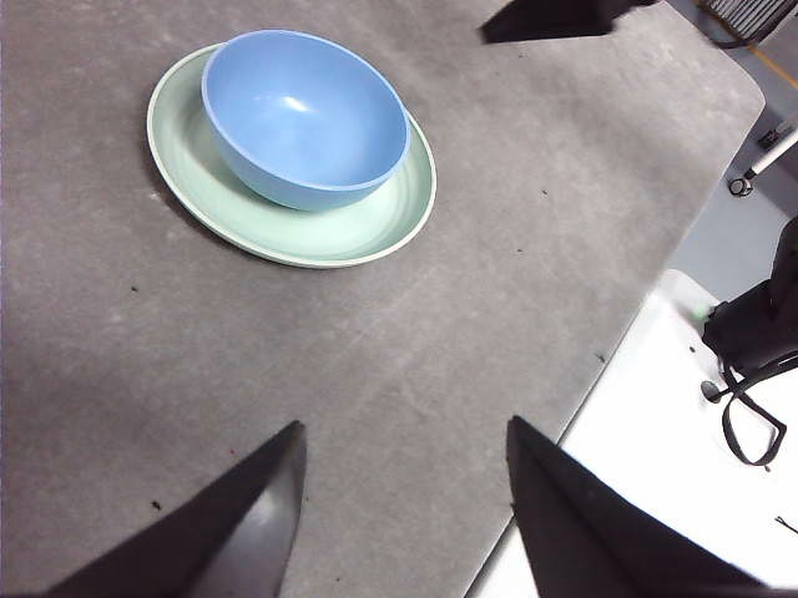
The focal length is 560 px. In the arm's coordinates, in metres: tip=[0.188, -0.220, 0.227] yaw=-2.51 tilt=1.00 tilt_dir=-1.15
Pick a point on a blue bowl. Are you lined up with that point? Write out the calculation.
Blue bowl: pixel (312, 127)
Going straight down, the gripper lands at: (280, 584)
Error right in the image ≈ -0.020 m, after correcting for the viewing angle (in raw pixels, the point is right of the landing spot)
Error up in the image ≈ 0.310 m
Image right, in the arm's axes = (cos(yaw), sin(yaw)) = (cos(-2.51), sin(-2.51)) = (-0.807, -0.590)
Image up, in the arm's axes = (-sin(yaw), cos(yaw)) = (0.590, -0.807)
Move = error right × image right + error up × image up = -0.020 × (-0.807, -0.590) + 0.310 × (0.590, -0.807) = (0.199, -0.238) m
New position = tip + move = (0.188, -0.220) + (0.199, -0.238) = (0.387, -0.458) m
Length of the move = √(0.199² + (-0.238)²) = 0.310 m
Lined up (within 0.02 m)? 0.310 ≥ 0.02, so no
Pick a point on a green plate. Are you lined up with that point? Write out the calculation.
Green plate: pixel (358, 233)
Going straight down, the gripper lands at: (280, 584)
Error right in the image ≈ 0.024 m
Error up in the image ≈ 0.224 m
Image right, in the arm's axes = (cos(yaw), sin(yaw)) = (cos(-2.51), sin(-2.51)) = (-0.807, -0.590)
Image up, in the arm's axes = (-sin(yaw), cos(yaw)) = (0.590, -0.807)
Move = error right × image right + error up × image up = 0.024 × (-0.807, -0.590) + 0.224 × (0.590, -0.807) = (0.113, -0.195) m
New position = tip + move = (0.188, -0.220) + (0.113, -0.195) = (0.301, -0.415) m
Length of the move = √(0.113² + (-0.195)²) = 0.225 m
Lined up (within 0.02 m)? 0.225 ≥ 0.02, so no
